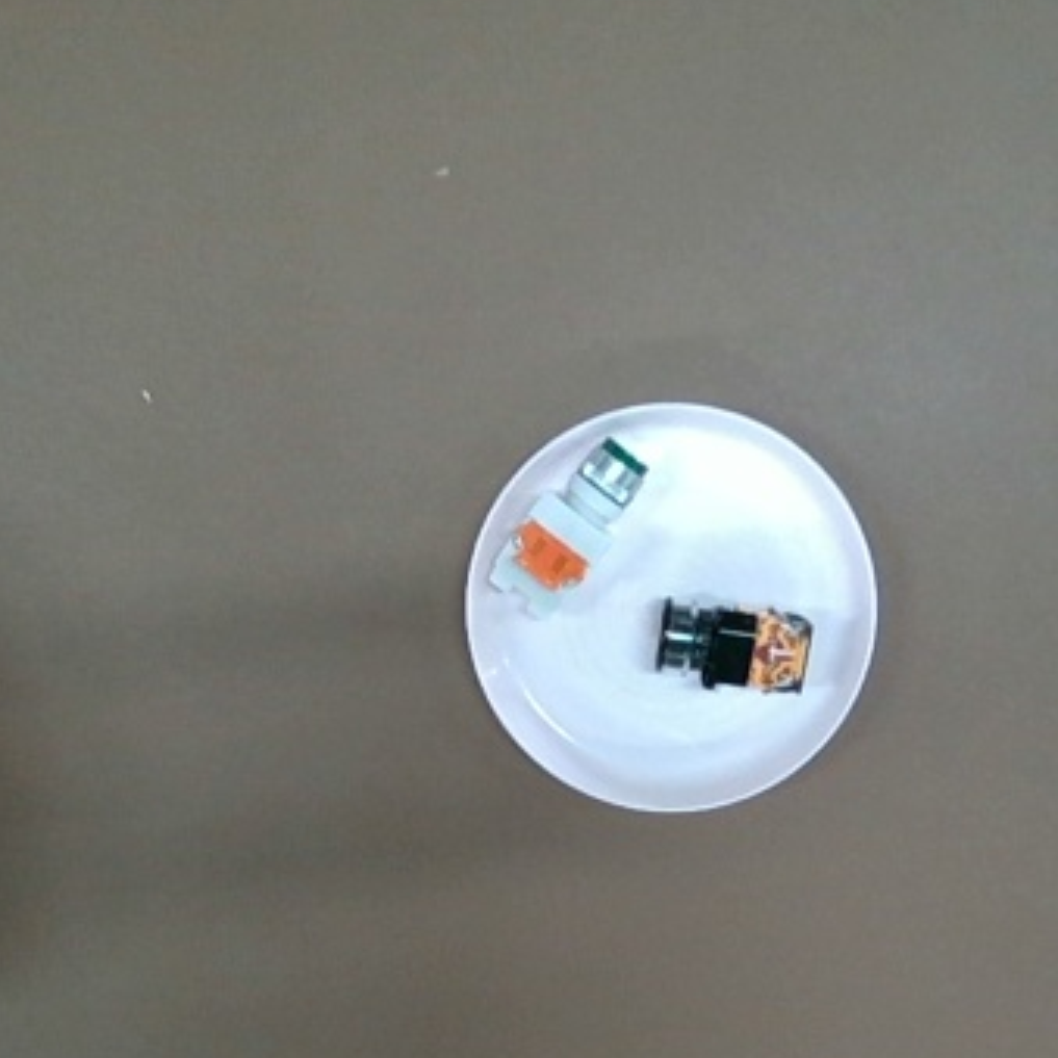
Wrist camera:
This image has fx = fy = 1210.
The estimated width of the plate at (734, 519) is nineteen centimetres.
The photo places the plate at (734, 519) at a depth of fifty-five centimetres.
